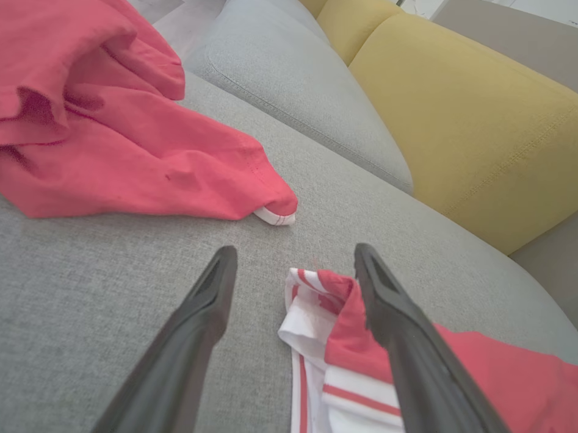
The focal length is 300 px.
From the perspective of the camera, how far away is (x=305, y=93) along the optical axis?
1.989 feet

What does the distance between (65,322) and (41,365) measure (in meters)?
0.02

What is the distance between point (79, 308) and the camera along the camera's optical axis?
0.12 meters

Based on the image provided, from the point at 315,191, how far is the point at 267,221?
92 millimetres

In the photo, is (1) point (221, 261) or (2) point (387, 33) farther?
(2) point (387, 33)

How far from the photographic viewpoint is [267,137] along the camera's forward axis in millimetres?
320

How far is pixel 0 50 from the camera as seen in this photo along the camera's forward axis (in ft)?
0.45

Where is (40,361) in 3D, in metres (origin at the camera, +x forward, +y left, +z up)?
(0.105, 0.092, -0.054)

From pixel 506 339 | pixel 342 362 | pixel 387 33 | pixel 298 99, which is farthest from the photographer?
pixel 387 33

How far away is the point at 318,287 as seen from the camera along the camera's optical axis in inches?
6.48

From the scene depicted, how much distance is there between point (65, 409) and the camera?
0.330ft

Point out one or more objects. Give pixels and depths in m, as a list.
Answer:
- grey back cushion (293,75): 0.630 m
- yellow cushion (483,130): 0.664 m

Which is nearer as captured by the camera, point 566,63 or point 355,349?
point 355,349

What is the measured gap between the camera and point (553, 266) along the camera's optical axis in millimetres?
709

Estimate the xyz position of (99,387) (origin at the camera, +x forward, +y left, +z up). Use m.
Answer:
(0.110, 0.072, -0.066)

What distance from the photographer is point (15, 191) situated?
12.9 centimetres

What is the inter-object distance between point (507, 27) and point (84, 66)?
1.52 m

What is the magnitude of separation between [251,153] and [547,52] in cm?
123.3
